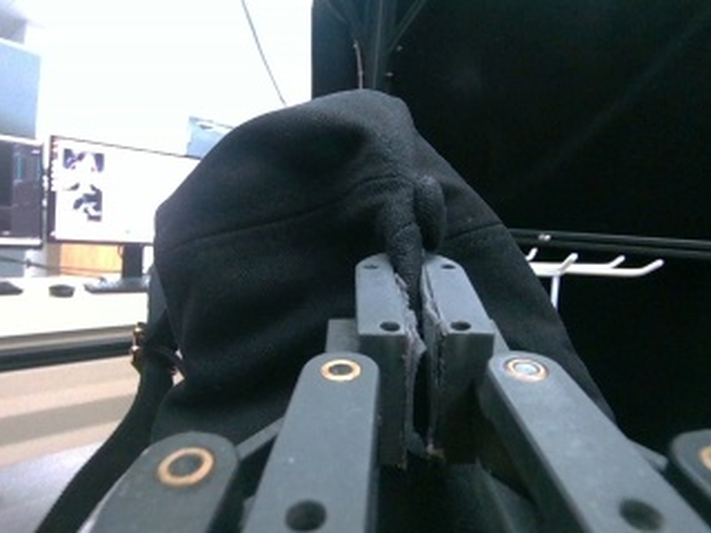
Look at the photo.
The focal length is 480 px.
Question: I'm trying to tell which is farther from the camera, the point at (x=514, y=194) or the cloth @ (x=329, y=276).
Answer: The point at (x=514, y=194)

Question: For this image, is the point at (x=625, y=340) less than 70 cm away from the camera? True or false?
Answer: False

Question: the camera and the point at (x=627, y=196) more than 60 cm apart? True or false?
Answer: True

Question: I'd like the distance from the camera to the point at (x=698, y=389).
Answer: About 103.4 cm

